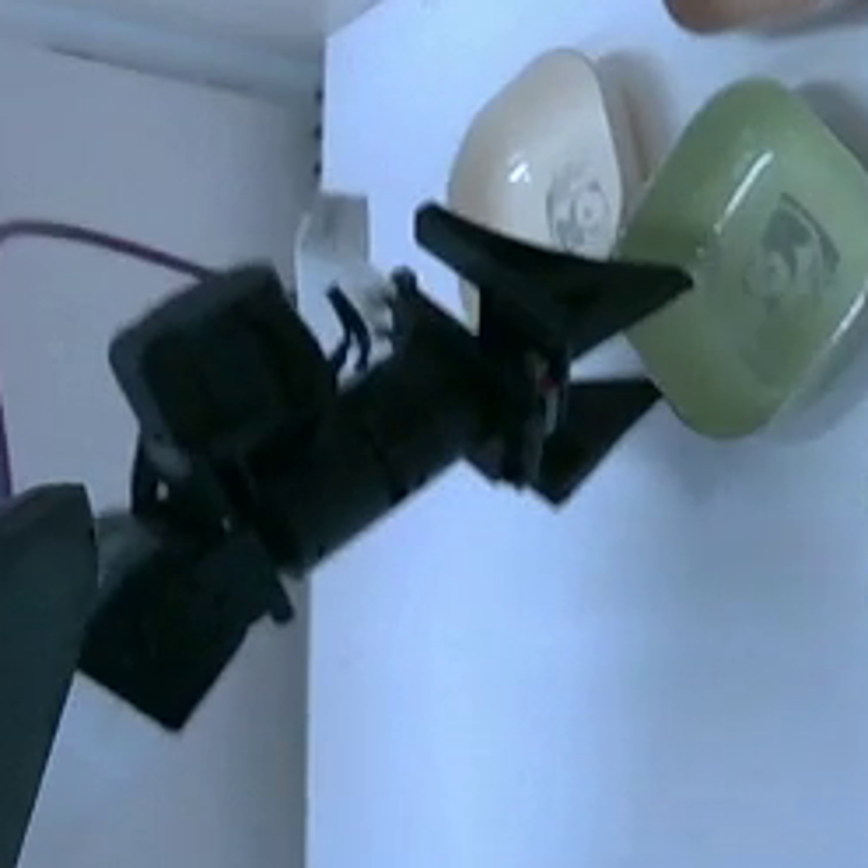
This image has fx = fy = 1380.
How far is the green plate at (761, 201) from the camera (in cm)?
65.4
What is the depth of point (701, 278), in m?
0.671
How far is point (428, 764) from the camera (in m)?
0.808
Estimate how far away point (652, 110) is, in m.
0.718
